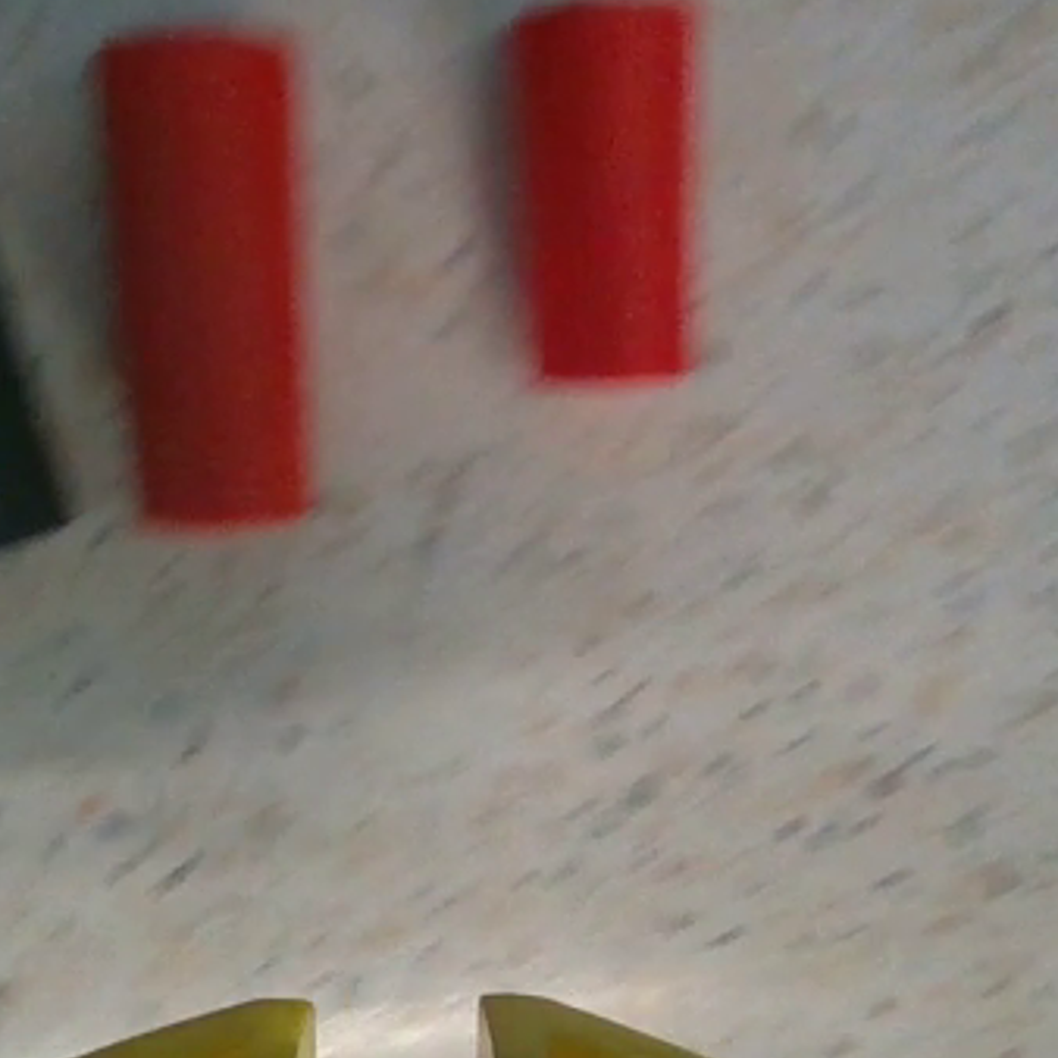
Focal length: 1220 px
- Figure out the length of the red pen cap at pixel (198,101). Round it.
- 4cm
